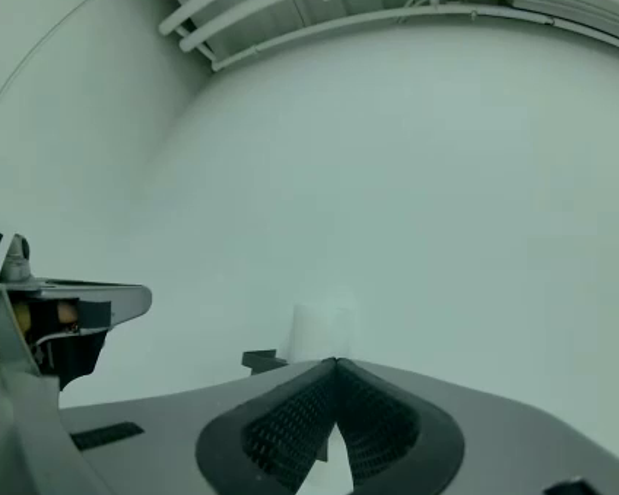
Please identify which of the holder at (262, 362) and the point at (400, 408) is nearest the camera.
Answer: point at (400, 408)
Please identify which of the point at (421, 101) and the point at (189, 86) is nearest the camera.
Answer: point at (421, 101)
Please identify which of the point at (267, 349) and the point at (467, 345) is nearest the camera.
Answer: point at (467, 345)
Please identify which of the point at (245, 219) and the point at (348, 270) is nearest the camera.
Answer: point at (348, 270)
What is the true 3D distance from the point at (245, 219) to the holder at (262, 362), in m? Leave out the unit.
Answer: 0.351
How far is the point at (348, 270) located from the point at (467, 345), in m? Leave out the unit.
Answer: 0.231
